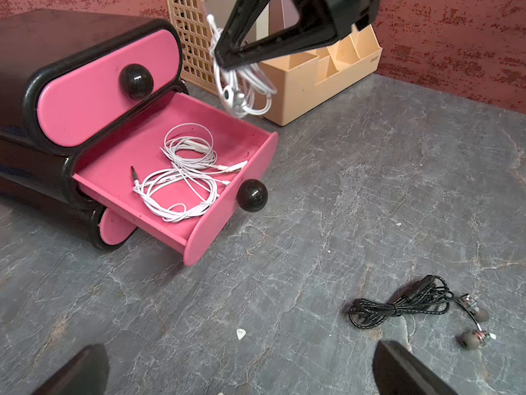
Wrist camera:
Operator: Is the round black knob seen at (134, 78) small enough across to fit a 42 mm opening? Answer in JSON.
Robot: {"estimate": true}
